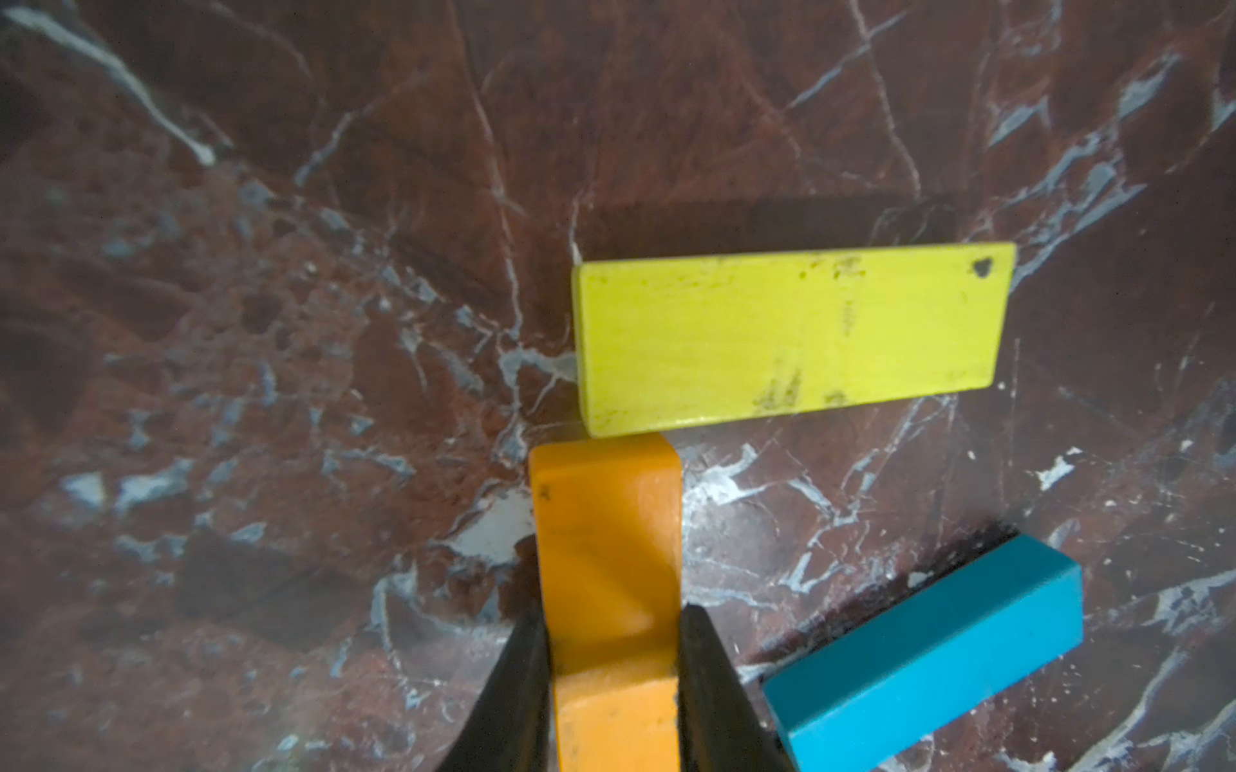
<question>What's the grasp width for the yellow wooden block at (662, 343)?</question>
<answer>28 millimetres</answer>
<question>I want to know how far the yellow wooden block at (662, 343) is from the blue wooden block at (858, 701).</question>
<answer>104 millimetres</answer>
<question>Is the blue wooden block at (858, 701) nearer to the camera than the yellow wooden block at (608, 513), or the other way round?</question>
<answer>the yellow wooden block</answer>
